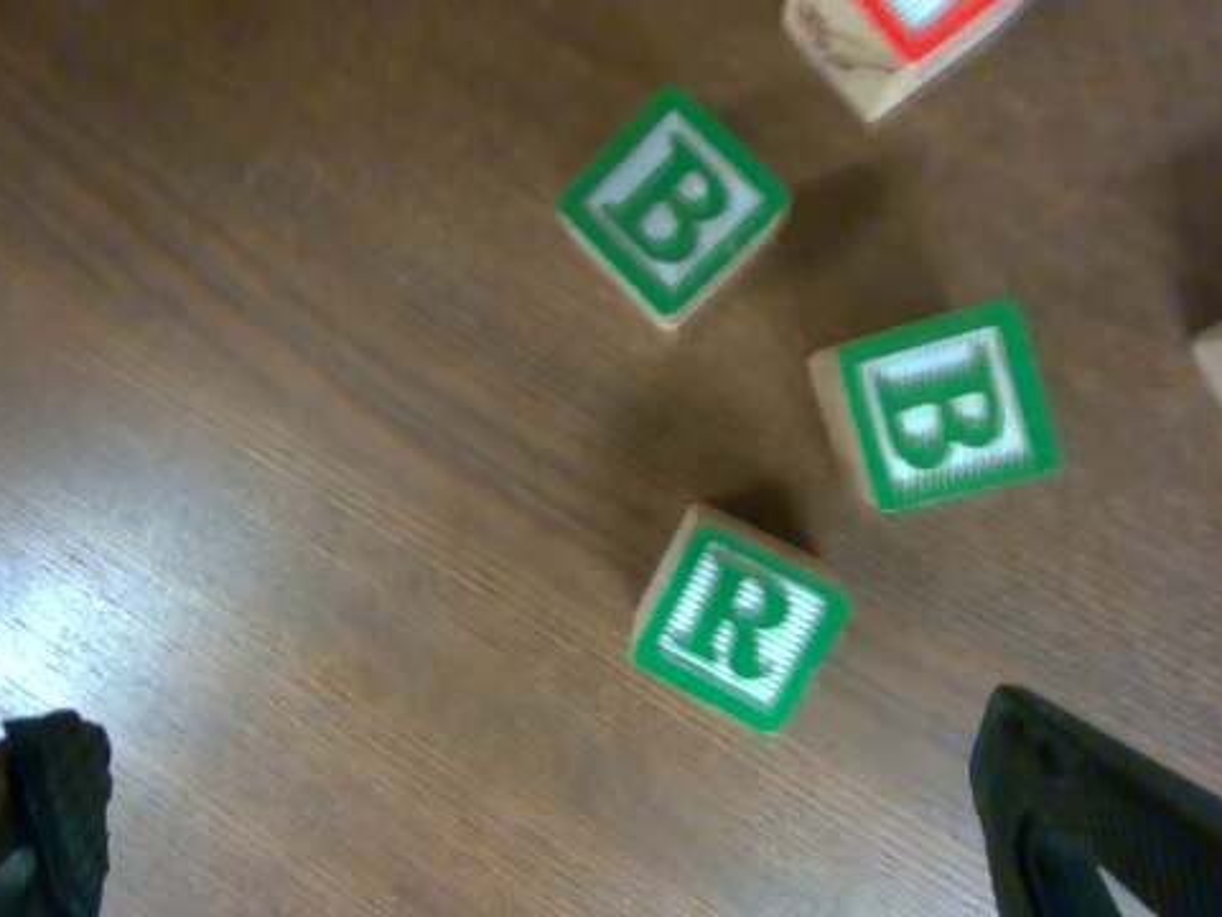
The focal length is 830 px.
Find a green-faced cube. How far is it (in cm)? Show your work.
Location: (675, 207)
Edge pixels: (608, 272), (736, 144)
Size in pixels = √((736 - 608)² + (272 - 144)²) = 181 px
Real size ≈ 3.1 cm
Distance = focal length · real size / size in pixels = 830 · 3.1 / 181 = 14.2 cm
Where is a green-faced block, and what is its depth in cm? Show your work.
Location: (930, 390)
Edge pixels: (912, 324), (958, 496)
Size in pixels = √((958 - 912)² + (496 - 324)²) = 178 px
Real size ≈ 3.0 cm
Distance = focal length · real size / size in pixels = 830 · 3.0 / 178 = 14.0 cm
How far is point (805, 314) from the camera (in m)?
0.171
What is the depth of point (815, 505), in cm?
17.3
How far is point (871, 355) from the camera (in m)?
0.140
